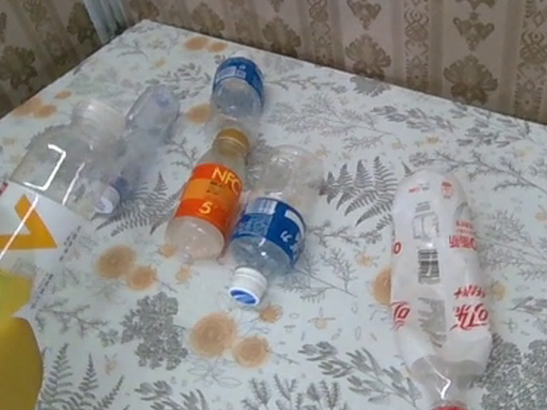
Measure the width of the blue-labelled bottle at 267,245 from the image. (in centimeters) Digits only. 6.3
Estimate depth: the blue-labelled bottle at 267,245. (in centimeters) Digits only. 51.7
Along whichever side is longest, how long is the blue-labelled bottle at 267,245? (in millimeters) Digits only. 165
